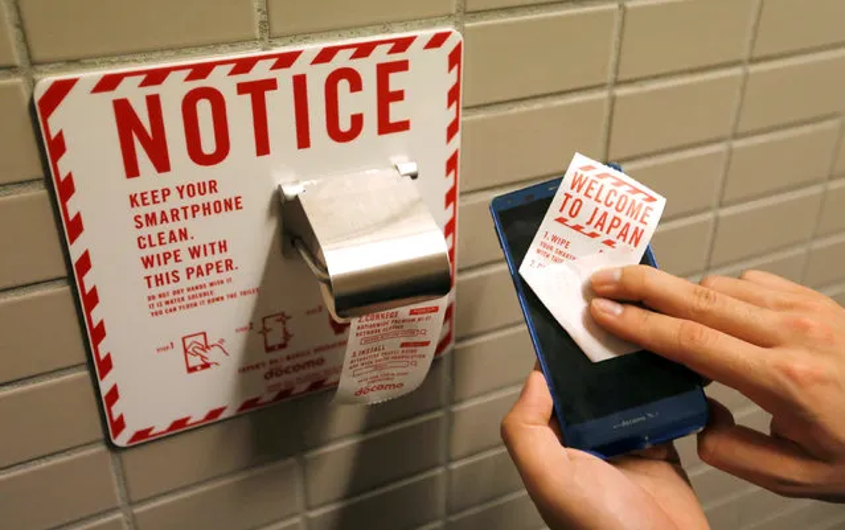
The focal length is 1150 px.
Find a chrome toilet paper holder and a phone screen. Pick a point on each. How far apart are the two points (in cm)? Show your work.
Chrome toilet paper holder: pixel (366, 239), depth ~ 50.4 cm
Phone screen: pixel (573, 364), depth ~ 56.9 cm
Difference in the image plane ~ 11.6 cm
Depth difference = 56.9 - 50.4 = 6.5 cm
Distance = sqrt(difference in the image plane**2 + depth difference**2) = sqrt(11.6**2 + 6.5**2) = 13.3 cm
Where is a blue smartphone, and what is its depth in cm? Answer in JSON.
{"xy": [597, 386], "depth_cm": 57.2}
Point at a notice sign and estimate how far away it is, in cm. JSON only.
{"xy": [221, 212], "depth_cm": 54.2}
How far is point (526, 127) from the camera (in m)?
0.603
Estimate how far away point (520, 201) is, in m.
0.567
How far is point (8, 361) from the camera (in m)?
0.531
